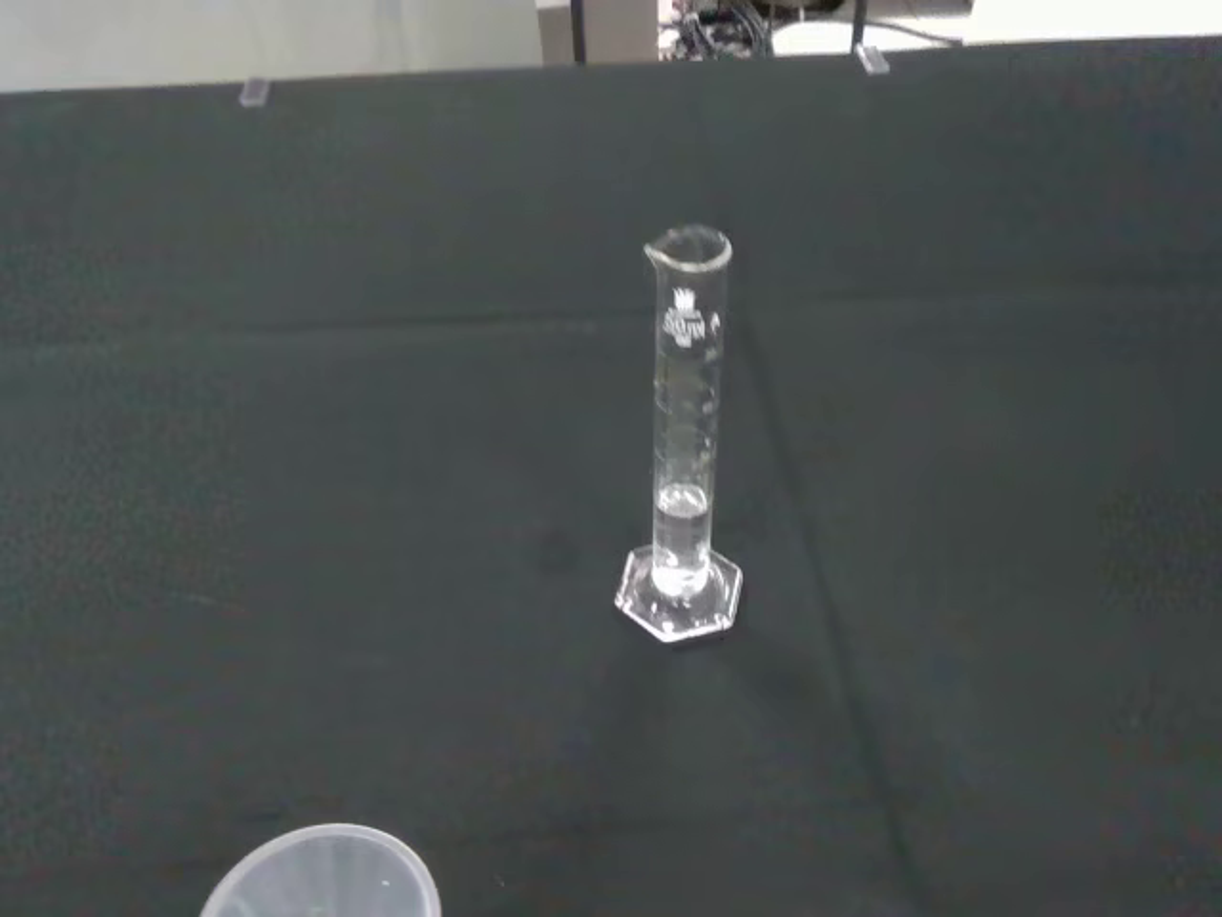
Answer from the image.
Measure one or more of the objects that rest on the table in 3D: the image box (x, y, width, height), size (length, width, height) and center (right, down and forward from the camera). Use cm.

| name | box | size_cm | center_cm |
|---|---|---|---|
| glass graduated cylinder | [651, 287, 73, 311] | [2.6, 0.8, 17.5] | [3.1, 1.0, 49.5] |

